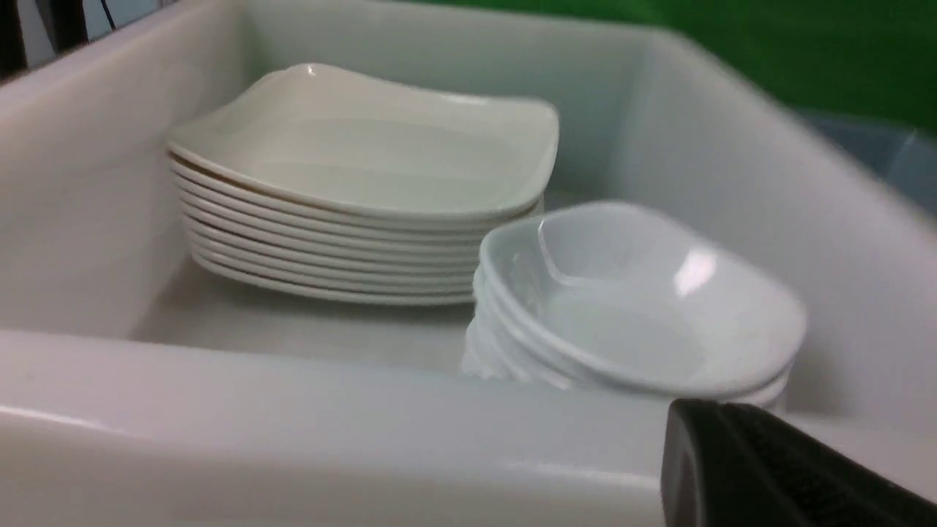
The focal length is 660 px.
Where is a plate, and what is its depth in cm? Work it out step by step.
Position in the image: (356, 143)
Endpoints: (204, 116), (550, 174)
Apparent span = √((550 - 204)² + (174 - 116)²) = 351 px
Actual span ≈ 23.6 cm
Depth = focal length × actual span / apparent span = 660 × 23.6 / 351 = 44.4 cm
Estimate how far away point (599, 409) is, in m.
0.154
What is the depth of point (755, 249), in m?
0.387
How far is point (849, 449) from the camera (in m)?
0.159
